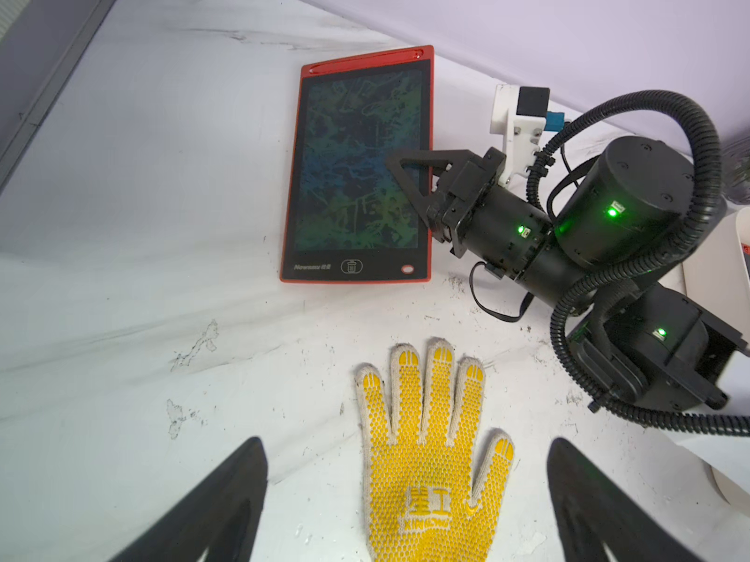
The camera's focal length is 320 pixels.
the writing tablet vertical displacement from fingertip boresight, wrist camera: up: 0.043 m
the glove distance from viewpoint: 0.292 m
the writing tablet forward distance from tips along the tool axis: 0.262 m
